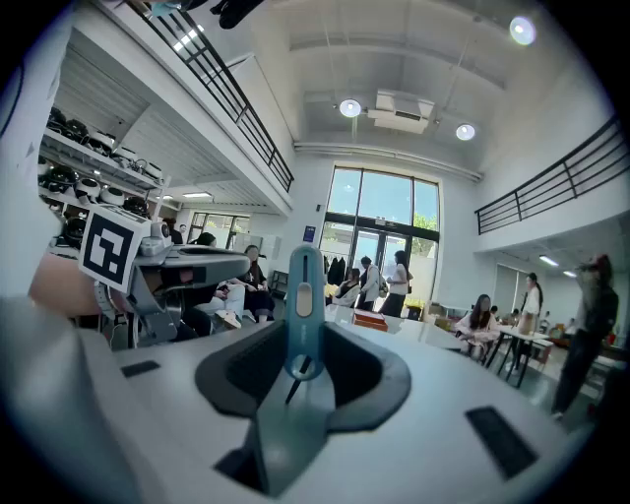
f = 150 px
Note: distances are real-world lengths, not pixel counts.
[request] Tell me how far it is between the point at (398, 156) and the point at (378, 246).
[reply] 268 cm
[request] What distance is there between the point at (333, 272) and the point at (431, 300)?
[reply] 290 cm
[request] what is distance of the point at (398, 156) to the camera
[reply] 340 cm
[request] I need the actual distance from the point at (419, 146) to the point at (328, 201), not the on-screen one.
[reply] 342 cm
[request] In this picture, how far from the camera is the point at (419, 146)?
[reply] 333 cm
